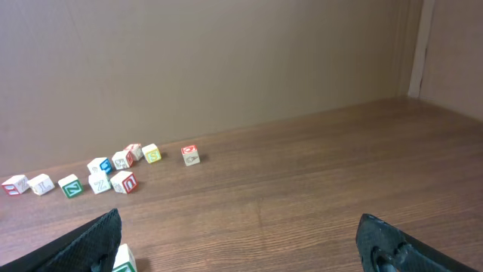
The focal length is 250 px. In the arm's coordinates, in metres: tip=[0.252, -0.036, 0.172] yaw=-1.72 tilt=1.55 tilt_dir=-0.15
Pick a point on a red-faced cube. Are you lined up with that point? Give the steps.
Red-faced cube: at (123, 180)
Where the gripper would land if lowered straight down: below the image
Offset right in the image ≈ -0.240 m
Offset up in the image ≈ 0.293 m
Image right, in the arm's axes = (cos(yaw), sin(yaw)) = (cos(-1.72), sin(-1.72)) = (-0.149, -0.989)
Image up, in the arm's axes = (-sin(yaw), cos(yaw)) = (0.989, -0.149)
Move = offset right × image right + offset up × image up = -0.240 × (-0.149, -0.989) + 0.293 × (0.989, -0.149) = (0.326, 0.194) m
Goal = tip + move = (0.252, -0.036) + (0.326, 0.194) = (0.578, 0.158) m
Length of the move = √(0.326² + 0.194²) = 0.379 m
Lined up (within 0.02 m)? 0.379 ≥ 0.02, so no
